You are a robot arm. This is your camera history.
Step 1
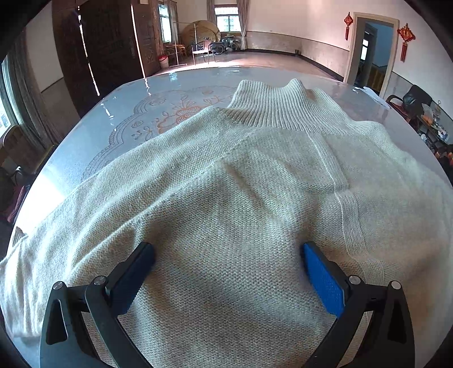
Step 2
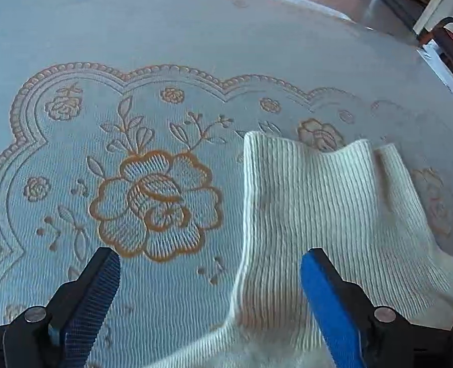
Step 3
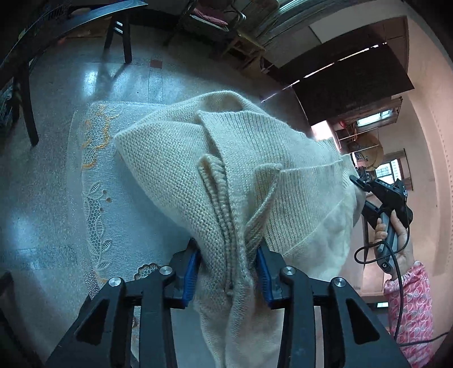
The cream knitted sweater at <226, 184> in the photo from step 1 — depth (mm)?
132
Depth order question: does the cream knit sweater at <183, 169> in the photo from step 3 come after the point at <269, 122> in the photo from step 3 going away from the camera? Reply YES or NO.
NO
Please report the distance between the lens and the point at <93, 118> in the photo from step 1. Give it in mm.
238
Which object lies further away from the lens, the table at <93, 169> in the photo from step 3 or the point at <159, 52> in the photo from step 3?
point at <159, 52> in the photo from step 3
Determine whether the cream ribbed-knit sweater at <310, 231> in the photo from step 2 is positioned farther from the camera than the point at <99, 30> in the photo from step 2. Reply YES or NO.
NO
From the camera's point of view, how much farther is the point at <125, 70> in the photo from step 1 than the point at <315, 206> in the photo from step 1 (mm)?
1875
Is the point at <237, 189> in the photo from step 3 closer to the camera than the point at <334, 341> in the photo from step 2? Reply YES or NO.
NO
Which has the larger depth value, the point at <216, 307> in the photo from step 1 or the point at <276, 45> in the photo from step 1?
point at <276, 45> in the photo from step 1
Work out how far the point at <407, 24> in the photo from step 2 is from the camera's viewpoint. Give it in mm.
3257
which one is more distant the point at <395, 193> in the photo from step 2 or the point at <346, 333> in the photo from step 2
point at <395, 193> in the photo from step 2
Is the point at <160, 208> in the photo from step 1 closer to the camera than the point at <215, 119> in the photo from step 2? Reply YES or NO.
YES
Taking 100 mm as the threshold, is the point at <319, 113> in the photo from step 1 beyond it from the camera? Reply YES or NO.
YES
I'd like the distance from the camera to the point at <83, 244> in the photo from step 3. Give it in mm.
83
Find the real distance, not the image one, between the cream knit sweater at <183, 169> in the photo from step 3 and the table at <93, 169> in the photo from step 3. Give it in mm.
66
